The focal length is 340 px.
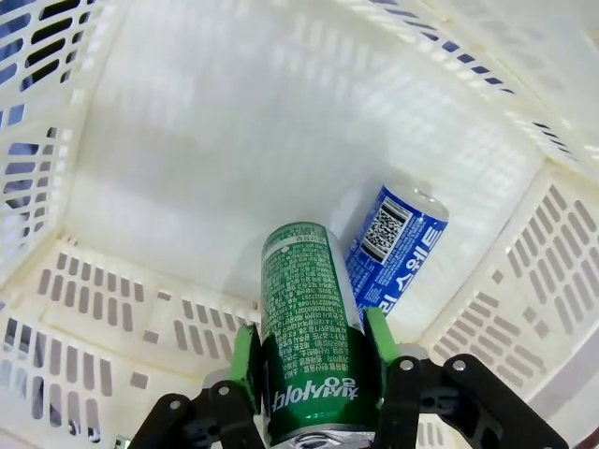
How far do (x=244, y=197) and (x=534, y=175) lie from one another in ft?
0.823

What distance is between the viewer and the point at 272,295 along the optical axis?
0.520 ft

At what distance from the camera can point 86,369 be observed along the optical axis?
0.159 metres

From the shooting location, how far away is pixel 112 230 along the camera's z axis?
0.240 metres

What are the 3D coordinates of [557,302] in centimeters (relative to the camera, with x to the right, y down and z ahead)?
(19.5, 5.5, 20.2)

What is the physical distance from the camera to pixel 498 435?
2.75 inches

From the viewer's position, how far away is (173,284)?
0.848ft

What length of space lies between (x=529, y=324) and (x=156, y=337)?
0.917 ft

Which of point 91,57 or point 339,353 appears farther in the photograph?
point 91,57

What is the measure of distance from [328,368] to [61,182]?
0.223m

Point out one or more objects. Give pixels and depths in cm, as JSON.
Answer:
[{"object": "slotted wall", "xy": [75, 310], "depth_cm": 18.8}, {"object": "blue can", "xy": [397, 245], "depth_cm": 21.3}, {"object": "green can", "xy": [305, 310], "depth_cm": 14.0}]

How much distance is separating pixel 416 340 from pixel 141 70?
34.2 centimetres

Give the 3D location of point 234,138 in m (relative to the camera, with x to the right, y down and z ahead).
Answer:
(-0.044, -0.061, 0.219)

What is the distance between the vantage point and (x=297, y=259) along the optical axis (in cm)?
17.0

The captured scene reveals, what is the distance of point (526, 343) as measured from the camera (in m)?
0.215

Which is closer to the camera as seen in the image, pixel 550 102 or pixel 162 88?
pixel 550 102

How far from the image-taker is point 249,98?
207 millimetres

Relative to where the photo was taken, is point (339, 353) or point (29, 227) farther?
point (29, 227)
